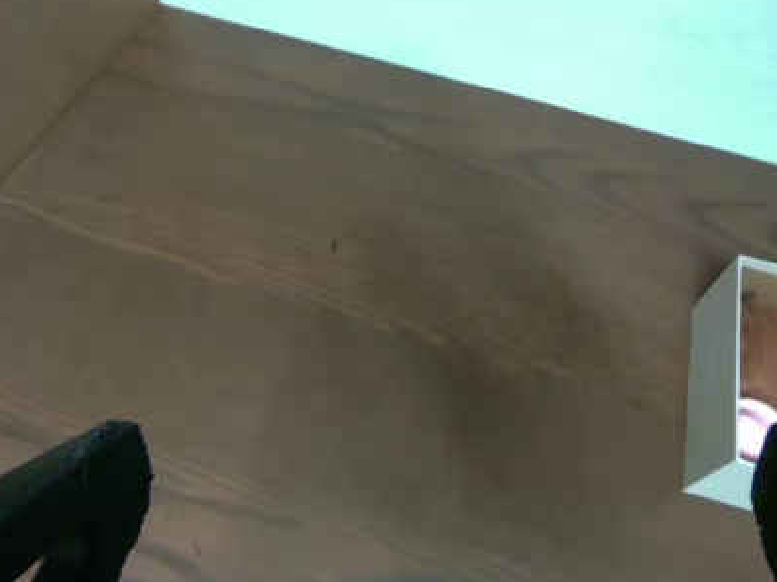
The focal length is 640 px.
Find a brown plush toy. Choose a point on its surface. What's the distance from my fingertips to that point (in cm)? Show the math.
Where the fingertips would meet: pixel (433, 457), depth ≈ 9.5 cm
Brown plush toy: pixel (772, 380), depth ≈ 53.2 cm
Ahead = object depth − fingertip depth = 53.2 − 9.5 = 43.7 cm
Right of the fingertips ≈ 27.9 cm
Down from the fingertips ≈ 9.1 cm
Straight-line distance = √(ahead² + right² + down²) = √(43.7² + 27.9² + 9.1²) = 52.6 cm
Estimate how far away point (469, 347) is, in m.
0.61
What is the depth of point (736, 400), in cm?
47.9
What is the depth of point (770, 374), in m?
0.53
